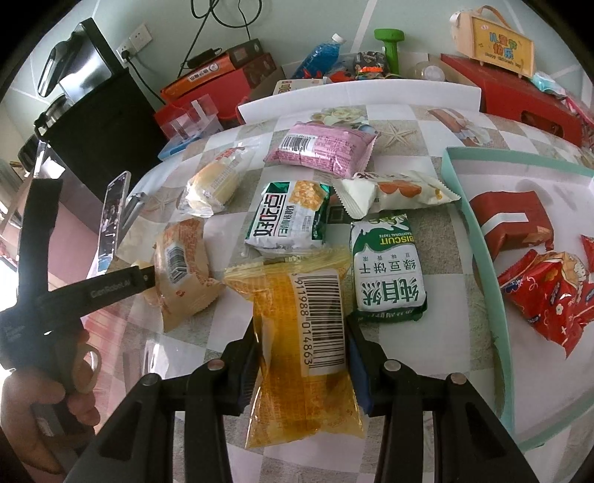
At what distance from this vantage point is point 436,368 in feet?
0.358

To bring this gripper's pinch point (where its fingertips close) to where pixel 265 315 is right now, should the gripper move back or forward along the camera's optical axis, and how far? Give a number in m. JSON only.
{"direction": "back", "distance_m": 0.030}

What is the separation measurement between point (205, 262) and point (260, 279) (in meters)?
0.102

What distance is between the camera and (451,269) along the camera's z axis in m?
0.135

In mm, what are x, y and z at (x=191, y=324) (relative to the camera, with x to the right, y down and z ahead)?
(-93, 53, 173)

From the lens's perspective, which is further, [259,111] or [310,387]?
[259,111]

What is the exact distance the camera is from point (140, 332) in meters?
0.186

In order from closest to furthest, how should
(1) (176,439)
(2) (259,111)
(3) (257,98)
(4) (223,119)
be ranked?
(1) (176,439)
(2) (259,111)
(3) (257,98)
(4) (223,119)

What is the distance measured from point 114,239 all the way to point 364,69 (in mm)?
589

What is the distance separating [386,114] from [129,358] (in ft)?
1.341

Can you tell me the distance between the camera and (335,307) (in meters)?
0.102

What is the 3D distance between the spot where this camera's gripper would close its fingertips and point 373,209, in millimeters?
86

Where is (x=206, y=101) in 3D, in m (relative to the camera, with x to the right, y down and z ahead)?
(-0.221, -0.373, 0.402)

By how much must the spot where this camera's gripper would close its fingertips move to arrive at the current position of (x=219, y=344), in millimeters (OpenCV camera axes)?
(-63, 26, 28)

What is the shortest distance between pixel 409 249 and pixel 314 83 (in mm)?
427

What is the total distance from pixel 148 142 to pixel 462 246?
69.9 cm

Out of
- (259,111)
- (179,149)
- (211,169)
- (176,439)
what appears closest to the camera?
(176,439)

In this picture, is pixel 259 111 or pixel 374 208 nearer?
pixel 374 208

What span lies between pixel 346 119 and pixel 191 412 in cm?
30.8

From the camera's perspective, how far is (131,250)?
9.08 inches

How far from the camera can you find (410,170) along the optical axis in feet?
0.594

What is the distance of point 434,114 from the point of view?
211mm

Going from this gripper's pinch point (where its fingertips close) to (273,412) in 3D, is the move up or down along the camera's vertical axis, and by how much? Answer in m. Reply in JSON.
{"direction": "down", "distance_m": 0.035}

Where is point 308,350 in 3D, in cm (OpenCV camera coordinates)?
(0.3, 3.8, 9.4)

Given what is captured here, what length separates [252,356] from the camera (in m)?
0.088

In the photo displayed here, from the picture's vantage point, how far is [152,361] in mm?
167
